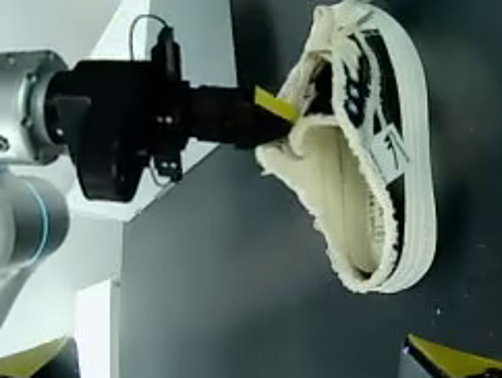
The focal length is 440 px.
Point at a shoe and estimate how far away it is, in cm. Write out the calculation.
Pixel: (335, 171)
Opposite edges: (257, 153), (427, 141)
Apparent span = √((427 - 257)² + (153 - 141)²) = 170 px
Physical span ≈ 13.4 cm
Depth = focal length × physical span / apparent span = 440 × 13.4 / 170 = 34.7 cm
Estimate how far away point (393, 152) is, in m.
0.297
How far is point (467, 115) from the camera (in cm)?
29.7
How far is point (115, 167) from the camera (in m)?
0.268
